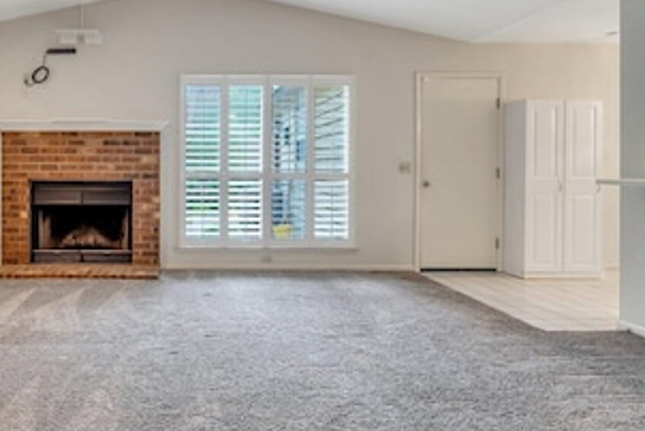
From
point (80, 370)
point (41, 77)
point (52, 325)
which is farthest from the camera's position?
point (41, 77)

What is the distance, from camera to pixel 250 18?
20.5ft

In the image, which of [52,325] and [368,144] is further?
[368,144]

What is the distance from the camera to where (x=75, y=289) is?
5.06 meters

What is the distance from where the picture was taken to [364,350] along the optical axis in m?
3.76

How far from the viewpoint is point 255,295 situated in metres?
5.12

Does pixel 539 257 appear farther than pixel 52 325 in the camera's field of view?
Yes

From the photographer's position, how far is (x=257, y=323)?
4.24 metres

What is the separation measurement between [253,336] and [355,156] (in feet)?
9.91

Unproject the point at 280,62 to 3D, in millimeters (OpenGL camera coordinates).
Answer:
(-456, 1570, -6334)

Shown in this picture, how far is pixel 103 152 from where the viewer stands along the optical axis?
19.6 ft

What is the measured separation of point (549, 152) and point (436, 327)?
283cm

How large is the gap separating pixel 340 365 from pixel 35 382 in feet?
5.18

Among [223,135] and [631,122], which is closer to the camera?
[631,122]

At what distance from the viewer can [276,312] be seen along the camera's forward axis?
456 centimetres

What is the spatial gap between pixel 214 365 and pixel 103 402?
0.73m

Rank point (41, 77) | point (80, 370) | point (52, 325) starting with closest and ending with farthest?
point (80, 370) < point (52, 325) < point (41, 77)

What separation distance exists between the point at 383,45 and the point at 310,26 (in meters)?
0.77

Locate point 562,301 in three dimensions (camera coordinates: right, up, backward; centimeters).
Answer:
(182, -66, -552)

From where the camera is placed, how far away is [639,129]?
14.5 ft

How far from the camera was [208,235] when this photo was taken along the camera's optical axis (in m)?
6.26

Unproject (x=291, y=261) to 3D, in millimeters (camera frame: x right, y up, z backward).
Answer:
(-361, -459, -6449)

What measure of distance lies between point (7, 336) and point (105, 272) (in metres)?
2.10
